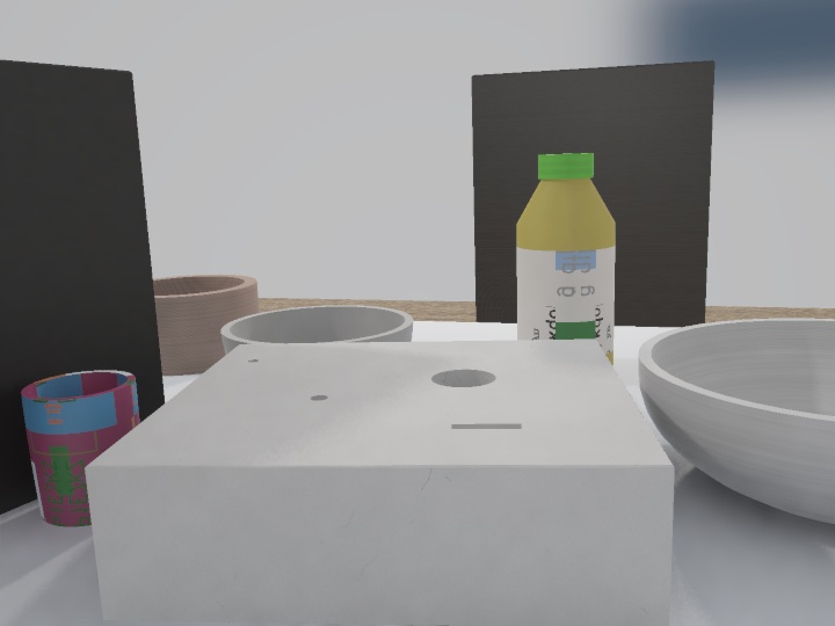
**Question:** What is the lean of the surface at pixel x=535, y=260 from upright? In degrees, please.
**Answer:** 0 degrees

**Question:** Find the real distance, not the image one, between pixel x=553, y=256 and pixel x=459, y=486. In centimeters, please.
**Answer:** 23 cm

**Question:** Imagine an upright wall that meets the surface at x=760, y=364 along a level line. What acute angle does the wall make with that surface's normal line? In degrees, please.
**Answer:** 69 degrees

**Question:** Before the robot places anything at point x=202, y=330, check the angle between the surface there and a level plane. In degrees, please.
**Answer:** 90 degrees

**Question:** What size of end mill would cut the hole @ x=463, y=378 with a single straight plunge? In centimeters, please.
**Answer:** 2 cm

